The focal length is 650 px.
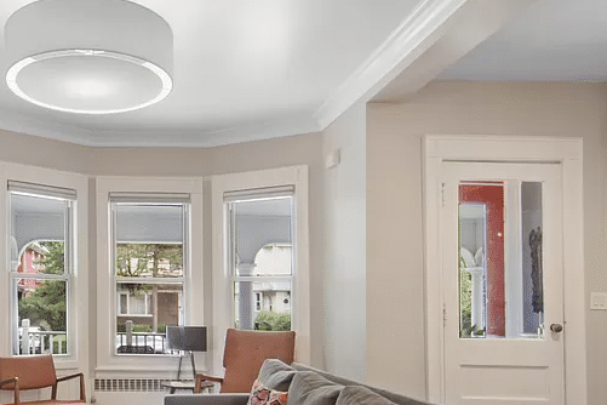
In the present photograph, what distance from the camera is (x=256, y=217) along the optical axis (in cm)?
597

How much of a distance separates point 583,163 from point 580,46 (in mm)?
899

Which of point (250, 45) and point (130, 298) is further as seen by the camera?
point (130, 298)

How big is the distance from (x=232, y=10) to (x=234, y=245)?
8.94ft

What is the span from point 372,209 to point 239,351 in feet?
5.08

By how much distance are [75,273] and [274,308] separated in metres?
1.80

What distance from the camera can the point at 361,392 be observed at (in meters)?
2.68

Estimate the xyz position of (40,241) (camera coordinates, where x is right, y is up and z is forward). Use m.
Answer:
(-2.29, -0.33, 5.38)

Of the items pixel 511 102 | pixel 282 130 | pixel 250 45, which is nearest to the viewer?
pixel 250 45

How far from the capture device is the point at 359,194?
15.6 feet

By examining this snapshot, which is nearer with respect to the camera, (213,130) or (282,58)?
(282,58)

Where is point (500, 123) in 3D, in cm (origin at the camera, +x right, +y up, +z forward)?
(127, 50, 484)

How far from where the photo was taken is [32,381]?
4596 millimetres

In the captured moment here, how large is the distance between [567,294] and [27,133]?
4241 millimetres

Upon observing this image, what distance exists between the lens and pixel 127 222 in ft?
19.2

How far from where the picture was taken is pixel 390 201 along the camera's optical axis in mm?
4605

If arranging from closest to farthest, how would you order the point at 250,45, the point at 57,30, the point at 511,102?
the point at 57,30 < the point at 250,45 < the point at 511,102

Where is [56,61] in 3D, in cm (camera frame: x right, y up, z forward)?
(-104, 60, 268)

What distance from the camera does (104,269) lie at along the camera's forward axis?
18.5 feet

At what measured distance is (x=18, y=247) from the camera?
522 centimetres

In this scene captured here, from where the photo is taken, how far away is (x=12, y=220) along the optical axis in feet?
17.0

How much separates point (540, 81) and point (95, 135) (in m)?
3.48
